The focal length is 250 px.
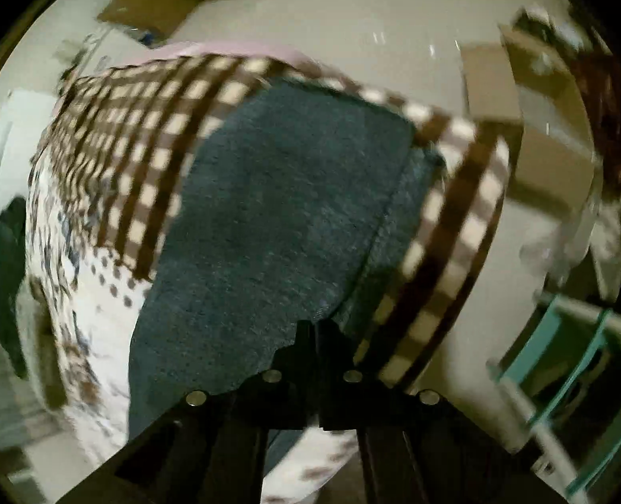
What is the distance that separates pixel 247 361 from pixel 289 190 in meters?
0.082

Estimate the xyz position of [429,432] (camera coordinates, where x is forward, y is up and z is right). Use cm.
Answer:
(4.5, -4.7, 3.1)

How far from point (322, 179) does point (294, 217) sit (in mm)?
21

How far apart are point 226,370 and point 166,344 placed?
0.140ft

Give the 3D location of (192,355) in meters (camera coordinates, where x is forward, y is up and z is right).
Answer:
(0.112, -0.054, -0.063)

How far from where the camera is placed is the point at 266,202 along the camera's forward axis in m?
0.109

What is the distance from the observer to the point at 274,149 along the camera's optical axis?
108 millimetres

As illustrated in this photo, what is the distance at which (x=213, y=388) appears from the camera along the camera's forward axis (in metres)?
0.102

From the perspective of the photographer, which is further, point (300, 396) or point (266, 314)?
point (266, 314)

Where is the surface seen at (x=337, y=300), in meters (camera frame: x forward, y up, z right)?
(0.102, -0.020, 0.012)

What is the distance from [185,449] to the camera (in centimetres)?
4.0

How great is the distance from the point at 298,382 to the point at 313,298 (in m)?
0.042

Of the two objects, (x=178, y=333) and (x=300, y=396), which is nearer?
(x=300, y=396)

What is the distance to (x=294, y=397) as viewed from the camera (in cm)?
6.1

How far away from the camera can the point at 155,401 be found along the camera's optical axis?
0.108m

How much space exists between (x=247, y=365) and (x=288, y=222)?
2.72 inches

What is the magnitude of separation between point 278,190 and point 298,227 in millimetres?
20

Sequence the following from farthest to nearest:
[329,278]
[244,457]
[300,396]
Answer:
[329,278], [300,396], [244,457]

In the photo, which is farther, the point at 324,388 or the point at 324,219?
the point at 324,219

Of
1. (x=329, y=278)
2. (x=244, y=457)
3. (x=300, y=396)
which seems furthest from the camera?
(x=329, y=278)

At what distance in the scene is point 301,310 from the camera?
0.341 feet

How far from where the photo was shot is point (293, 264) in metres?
0.105

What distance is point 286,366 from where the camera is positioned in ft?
0.238
